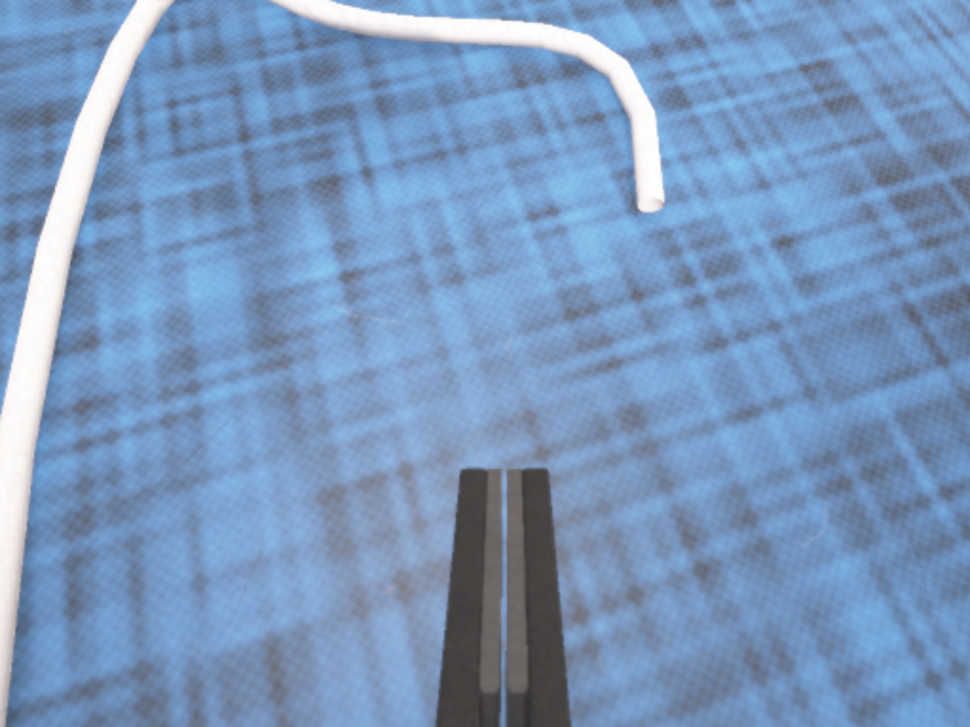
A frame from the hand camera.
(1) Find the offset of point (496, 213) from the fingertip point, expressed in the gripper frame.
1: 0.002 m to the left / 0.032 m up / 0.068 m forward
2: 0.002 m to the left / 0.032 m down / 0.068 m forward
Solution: 1
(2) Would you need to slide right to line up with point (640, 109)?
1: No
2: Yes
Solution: 2
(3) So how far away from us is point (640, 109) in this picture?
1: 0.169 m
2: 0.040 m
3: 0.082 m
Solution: 1
